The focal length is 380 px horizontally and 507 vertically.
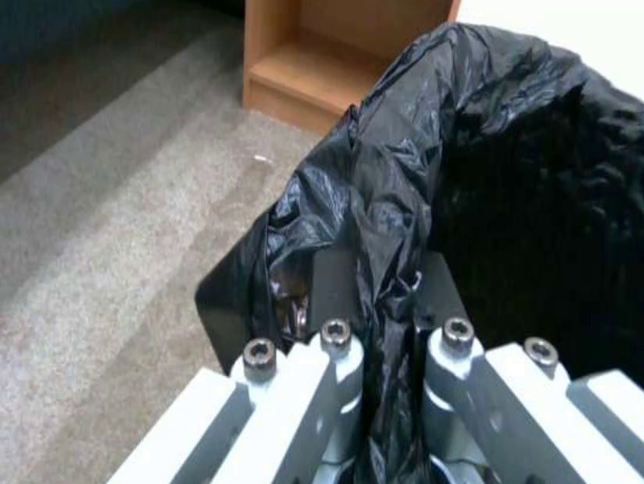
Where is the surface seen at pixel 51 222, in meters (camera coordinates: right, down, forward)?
(-0.391, -0.021, 0.561)

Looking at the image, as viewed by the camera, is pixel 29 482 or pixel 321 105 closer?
pixel 29 482

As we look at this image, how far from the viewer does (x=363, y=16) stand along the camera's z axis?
0.97 metres

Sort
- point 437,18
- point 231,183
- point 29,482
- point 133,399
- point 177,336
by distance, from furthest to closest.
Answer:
point 437,18 > point 231,183 > point 177,336 > point 133,399 > point 29,482

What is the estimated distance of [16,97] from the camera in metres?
0.73

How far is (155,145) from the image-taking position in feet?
2.34

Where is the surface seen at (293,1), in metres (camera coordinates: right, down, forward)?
(-0.070, -0.444, 0.942)

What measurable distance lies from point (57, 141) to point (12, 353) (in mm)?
344

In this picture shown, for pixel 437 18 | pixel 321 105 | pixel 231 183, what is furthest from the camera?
pixel 437 18

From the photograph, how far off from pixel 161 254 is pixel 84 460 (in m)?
0.23

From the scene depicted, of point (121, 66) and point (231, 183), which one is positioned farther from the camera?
point (121, 66)

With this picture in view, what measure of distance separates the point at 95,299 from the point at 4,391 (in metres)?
0.12

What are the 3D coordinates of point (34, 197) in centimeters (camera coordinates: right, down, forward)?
(-43.1, -5.0, 58.4)

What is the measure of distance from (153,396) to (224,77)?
2.088 ft

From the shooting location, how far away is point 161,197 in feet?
2.07

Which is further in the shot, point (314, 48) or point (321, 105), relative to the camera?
point (314, 48)

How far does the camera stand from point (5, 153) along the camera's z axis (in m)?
0.63

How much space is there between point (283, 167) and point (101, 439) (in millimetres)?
453

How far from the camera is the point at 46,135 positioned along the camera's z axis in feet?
2.22

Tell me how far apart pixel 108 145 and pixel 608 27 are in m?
1.07

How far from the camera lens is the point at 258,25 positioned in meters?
0.79

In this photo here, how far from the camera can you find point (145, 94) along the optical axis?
0.81 m

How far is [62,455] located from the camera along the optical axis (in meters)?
0.39
